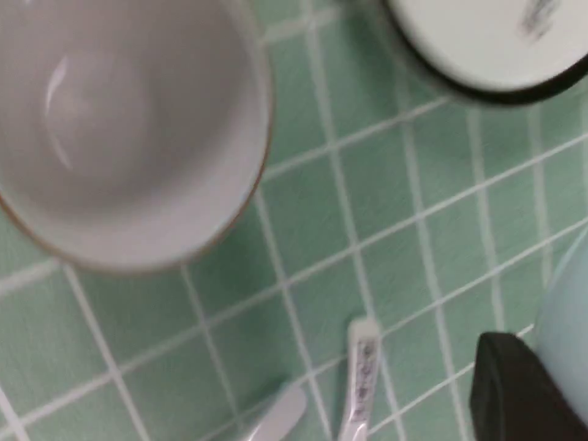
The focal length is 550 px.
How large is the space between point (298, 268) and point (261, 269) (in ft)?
0.054

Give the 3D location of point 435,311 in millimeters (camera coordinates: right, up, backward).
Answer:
(70, -45, -272)

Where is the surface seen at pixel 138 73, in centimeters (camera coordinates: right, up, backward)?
(-5.3, 5.1, -19.6)

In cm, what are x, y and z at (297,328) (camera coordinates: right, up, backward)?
(0.2, -4.8, -24.5)

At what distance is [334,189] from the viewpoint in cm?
23.6

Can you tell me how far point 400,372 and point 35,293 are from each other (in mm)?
166

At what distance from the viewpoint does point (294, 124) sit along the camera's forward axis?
0.222 metres

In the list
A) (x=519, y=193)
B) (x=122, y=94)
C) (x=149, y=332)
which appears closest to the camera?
(x=122, y=94)

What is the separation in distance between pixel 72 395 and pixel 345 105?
0.155m

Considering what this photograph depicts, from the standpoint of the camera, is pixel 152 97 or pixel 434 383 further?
pixel 434 383

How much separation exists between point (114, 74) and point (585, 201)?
0.244 metres

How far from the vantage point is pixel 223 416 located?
0.241 m

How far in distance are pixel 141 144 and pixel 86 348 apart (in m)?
0.079

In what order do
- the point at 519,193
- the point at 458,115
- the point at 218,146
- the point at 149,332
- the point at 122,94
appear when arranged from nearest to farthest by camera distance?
1. the point at 218,146
2. the point at 122,94
3. the point at 149,332
4. the point at 458,115
5. the point at 519,193

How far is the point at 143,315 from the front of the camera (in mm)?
218

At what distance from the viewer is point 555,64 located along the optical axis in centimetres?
24.3

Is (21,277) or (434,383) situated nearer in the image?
(21,277)

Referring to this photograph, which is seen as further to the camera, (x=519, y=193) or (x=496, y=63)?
(x=519, y=193)

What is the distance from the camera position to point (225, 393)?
0.785 feet

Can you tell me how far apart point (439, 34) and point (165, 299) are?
0.499 ft

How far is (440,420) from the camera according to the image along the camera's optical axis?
0.949 feet

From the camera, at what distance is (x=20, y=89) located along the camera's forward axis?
0.606 feet

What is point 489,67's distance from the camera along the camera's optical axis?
0.767 feet
